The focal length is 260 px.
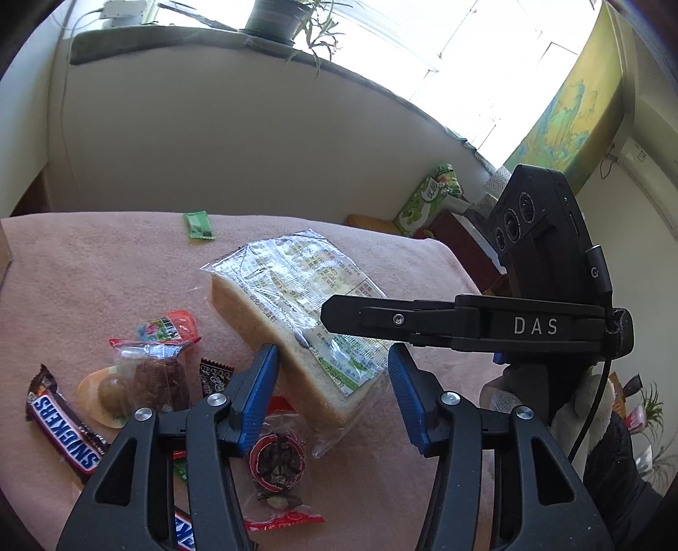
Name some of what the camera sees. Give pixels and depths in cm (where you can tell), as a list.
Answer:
- green sachet (198, 225): 22.1 cm
- small dark sachet (213, 374): 12.6 cm
- brown ball (106, 396)
- orange-red packet (169, 328)
- pink cloth (106, 263)
- bagged bread loaf (293, 288): 14.5 cm

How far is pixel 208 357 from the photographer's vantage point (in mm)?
157

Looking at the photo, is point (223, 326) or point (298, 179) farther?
point (298, 179)

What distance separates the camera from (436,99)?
4.336 ft

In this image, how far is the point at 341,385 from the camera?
120mm

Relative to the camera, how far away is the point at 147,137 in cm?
38.5

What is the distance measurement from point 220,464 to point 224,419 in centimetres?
2.2

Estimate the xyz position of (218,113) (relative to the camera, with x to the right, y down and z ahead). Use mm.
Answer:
(-246, -357, 430)

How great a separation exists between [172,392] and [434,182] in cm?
93.4

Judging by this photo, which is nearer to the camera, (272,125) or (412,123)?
(272,125)

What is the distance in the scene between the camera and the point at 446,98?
1.328 meters

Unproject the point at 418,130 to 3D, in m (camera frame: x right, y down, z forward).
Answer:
(0.255, -0.459, 0.667)

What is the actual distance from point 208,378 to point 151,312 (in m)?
0.077

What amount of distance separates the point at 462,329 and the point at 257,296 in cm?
9.7

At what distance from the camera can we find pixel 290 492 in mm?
106

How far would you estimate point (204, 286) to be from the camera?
7.43 inches

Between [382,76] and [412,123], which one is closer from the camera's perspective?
[412,123]

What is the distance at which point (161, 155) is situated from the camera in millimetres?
434
